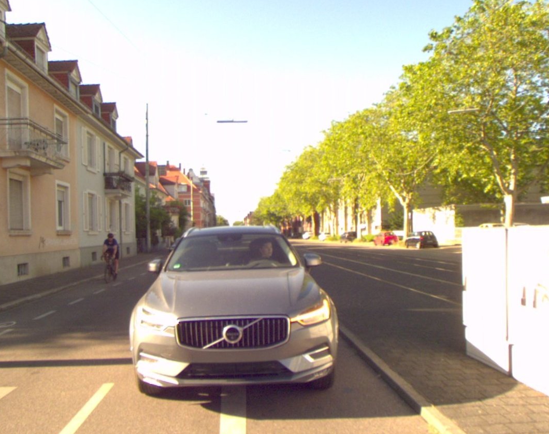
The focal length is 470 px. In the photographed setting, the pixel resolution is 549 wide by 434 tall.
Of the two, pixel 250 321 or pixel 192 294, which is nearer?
pixel 250 321

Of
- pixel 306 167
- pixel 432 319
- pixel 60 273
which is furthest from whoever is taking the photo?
pixel 306 167

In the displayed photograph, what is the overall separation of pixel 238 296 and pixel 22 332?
19.0ft

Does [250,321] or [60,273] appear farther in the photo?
[60,273]

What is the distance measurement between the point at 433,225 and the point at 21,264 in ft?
141

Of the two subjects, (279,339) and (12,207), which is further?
(12,207)

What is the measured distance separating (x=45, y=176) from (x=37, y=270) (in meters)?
3.42

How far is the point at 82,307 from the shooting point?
11.1m

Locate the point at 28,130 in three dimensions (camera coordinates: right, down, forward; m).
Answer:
(-8.86, -3.05, 16.10)

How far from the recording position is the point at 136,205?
34.2 m

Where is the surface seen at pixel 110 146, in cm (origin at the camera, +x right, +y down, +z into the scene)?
(-994, -414, 2729)

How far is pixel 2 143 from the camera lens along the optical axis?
1424 centimetres

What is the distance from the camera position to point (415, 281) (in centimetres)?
1430

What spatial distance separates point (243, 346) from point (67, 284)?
1325 cm

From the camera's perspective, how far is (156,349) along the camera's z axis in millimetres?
3760

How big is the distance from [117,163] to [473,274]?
2666 cm

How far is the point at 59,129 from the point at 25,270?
6.97m

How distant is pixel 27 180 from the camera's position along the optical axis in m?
15.9

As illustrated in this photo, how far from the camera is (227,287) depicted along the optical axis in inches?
190

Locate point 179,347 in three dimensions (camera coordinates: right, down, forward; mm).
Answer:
(-788, 1050, 3686)

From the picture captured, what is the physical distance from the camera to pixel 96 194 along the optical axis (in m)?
24.1

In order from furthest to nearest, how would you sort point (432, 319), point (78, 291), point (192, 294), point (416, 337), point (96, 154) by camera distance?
point (96, 154)
point (78, 291)
point (432, 319)
point (416, 337)
point (192, 294)

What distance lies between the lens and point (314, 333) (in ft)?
13.2
